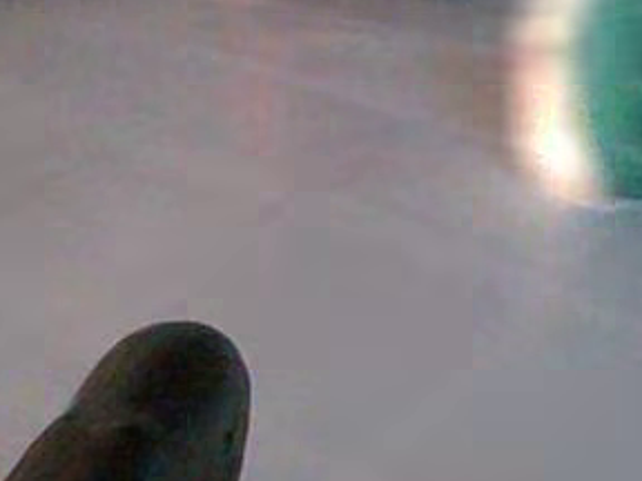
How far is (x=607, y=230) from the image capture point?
32.0 centimetres

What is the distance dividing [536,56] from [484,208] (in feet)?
0.20

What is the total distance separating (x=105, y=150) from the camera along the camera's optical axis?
42.5cm

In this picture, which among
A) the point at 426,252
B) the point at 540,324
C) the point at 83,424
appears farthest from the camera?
the point at 426,252

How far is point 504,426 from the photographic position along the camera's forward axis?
0.23 m

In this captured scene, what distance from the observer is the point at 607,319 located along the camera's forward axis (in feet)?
0.88

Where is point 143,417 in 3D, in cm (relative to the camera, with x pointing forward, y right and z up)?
(8.1, -1.5, -1.6)

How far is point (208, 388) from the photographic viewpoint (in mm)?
91

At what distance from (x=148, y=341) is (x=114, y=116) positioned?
0.38m

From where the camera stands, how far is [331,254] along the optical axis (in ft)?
1.05

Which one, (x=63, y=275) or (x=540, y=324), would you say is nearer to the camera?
(x=540, y=324)

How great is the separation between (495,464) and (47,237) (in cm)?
20.2

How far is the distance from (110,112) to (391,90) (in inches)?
5.40

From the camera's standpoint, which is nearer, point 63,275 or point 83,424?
point 83,424

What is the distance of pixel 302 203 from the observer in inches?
14.14

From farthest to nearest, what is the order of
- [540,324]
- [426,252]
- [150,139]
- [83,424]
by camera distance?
[150,139] → [426,252] → [540,324] → [83,424]

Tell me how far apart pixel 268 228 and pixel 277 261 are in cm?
2.7

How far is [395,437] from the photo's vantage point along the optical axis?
8.96 inches

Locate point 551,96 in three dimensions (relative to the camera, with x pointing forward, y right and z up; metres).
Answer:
(0.317, 0.082, 0.051)

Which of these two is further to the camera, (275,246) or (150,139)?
(150,139)

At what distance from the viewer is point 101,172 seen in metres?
0.40

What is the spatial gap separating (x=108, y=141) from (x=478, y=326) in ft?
0.74

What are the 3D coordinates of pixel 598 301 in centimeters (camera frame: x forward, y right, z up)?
(27.7, 8.8, -1.9)
